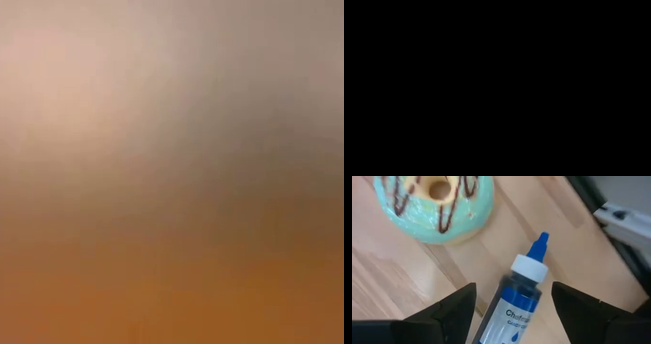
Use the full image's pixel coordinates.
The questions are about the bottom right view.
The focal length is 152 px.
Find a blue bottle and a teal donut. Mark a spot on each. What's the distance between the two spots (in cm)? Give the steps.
Blue bottle: at (518, 299), depth ≈ 9.6 cm
Teal donut: at (436, 204), depth ≈ 11.5 cm
Difference in the image plane ≈ 9.1 cm
Depth difference = 11.5 - 9.6 = 1.9 cm
Total distance = √(difference in the image plane² + depth difference²) = √(9.1² + 1.9²) = 9.3 cm
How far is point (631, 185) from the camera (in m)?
0.161
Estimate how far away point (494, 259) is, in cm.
14.5
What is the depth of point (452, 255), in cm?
14.0
